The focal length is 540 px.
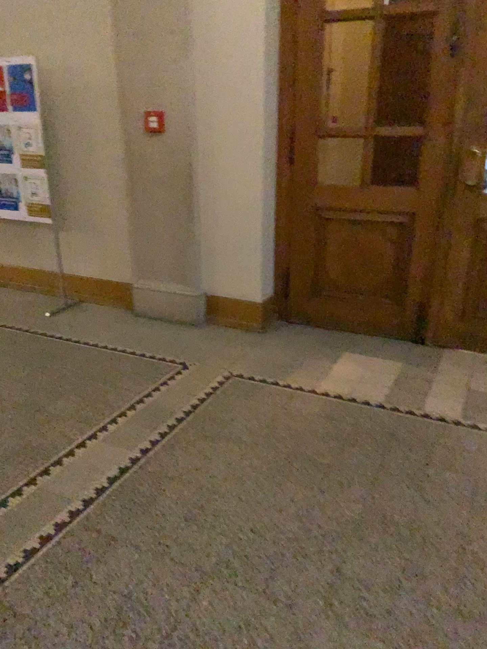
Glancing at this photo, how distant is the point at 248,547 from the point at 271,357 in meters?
1.69

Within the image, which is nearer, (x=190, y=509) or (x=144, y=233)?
(x=190, y=509)

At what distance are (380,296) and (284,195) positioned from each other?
102cm

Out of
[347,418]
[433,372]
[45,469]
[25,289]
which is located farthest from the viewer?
[25,289]

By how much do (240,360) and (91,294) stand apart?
1.83 metres

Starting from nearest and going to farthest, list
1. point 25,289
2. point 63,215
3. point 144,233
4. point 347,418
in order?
point 347,418, point 144,233, point 63,215, point 25,289

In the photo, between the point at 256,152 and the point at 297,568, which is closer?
the point at 297,568

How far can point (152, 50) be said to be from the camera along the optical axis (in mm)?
3643

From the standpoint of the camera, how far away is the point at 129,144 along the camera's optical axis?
3.94 metres

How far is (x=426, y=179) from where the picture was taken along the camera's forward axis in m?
3.48

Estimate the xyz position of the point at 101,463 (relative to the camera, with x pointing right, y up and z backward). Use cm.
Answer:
(-65, -67, -247)

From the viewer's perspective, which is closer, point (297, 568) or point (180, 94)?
point (297, 568)

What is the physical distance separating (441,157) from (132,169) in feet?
7.14

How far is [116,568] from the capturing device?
1.89 m

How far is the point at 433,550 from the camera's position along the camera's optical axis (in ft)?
6.51

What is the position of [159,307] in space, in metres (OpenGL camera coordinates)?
(-0.65, 0.08, -4.20)

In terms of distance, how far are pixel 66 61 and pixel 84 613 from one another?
3842 millimetres

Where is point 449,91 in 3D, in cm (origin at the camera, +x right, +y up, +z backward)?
(126, 138, -328)

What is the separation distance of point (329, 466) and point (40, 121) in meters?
3.59

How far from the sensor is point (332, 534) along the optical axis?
2053 millimetres

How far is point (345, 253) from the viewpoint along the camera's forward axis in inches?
153

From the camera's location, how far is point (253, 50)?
11.4 feet

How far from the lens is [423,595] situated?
178 cm
